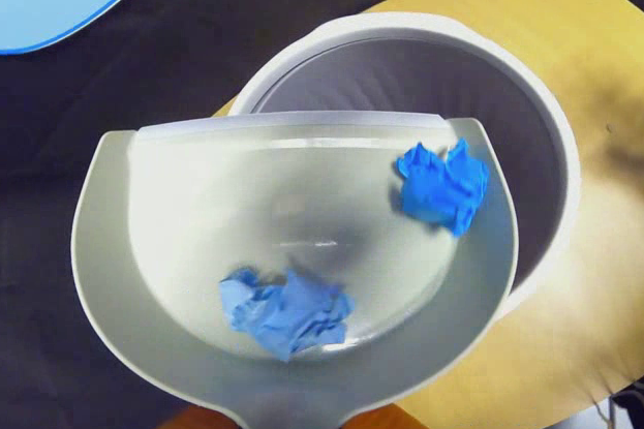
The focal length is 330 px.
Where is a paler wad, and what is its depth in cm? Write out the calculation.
Pixel: (284, 311)
Endpoints: (224, 314), (349, 314)
Size in the image = 349 − 224 = 125 px
Physical size ≈ 5.4 cm
Depth = focal length × physical size ÷ size in the image = 330 × 5.4 ÷ 125 = 14.3 cm
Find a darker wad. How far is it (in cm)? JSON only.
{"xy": [443, 187], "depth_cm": 12.9}
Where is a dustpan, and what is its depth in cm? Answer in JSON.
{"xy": [289, 243], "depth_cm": 14.8}
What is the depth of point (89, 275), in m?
0.120
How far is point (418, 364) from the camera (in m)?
0.113
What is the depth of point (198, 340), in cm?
14.4
